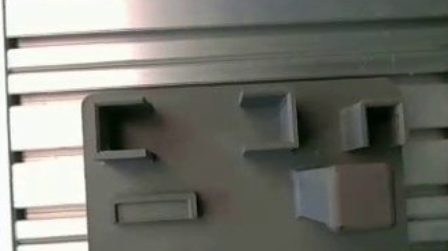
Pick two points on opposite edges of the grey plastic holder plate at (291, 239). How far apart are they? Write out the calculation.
Actual size ≈ 21.6 cm
Opposite edges: (90, 249), (406, 234)
Apparent size = √((406 − 90)² + (249 − 234)²) = 316 px
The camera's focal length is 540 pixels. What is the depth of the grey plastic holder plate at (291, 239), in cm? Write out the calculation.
Depth = focal length × actual size ÷ apparent size = 540 × 21.6 ÷ 316 = 36.9 cm
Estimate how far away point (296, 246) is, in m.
0.366
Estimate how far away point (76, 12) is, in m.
0.377
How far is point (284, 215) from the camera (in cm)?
36.7
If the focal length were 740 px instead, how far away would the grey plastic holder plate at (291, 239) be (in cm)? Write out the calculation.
Depth = focal length × actual size ÷ apparent size = 740 × 21.6 ÷ 316 = 50.6 cm
